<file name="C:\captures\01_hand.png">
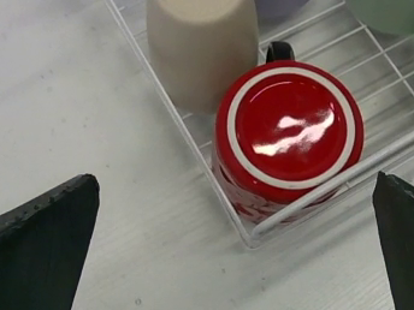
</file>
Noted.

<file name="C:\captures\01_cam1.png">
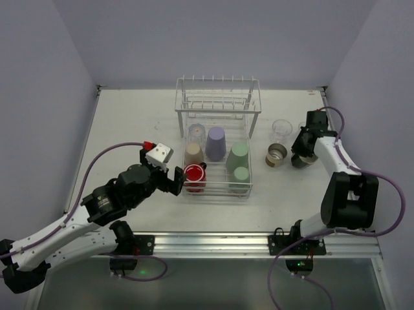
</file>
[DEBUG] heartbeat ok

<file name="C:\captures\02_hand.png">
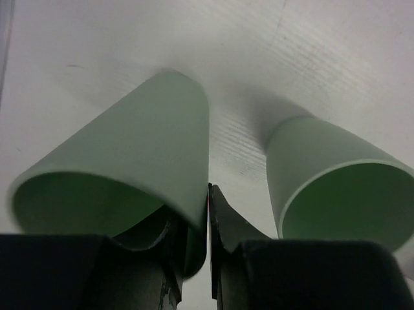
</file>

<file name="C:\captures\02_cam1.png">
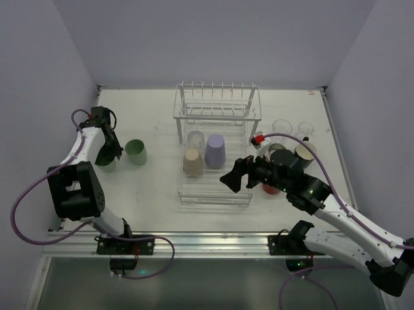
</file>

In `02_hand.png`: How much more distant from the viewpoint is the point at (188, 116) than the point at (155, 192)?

69 mm

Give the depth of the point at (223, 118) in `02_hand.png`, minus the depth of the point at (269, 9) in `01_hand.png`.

-128 mm

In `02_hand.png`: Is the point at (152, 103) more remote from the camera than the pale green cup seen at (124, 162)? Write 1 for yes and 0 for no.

1

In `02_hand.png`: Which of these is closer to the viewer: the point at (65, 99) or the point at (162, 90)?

the point at (162, 90)

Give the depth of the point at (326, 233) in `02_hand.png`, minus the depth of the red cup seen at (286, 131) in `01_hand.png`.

-77 mm

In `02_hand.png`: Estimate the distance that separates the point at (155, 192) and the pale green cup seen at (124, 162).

19 mm

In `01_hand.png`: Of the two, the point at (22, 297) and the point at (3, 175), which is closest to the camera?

the point at (22, 297)

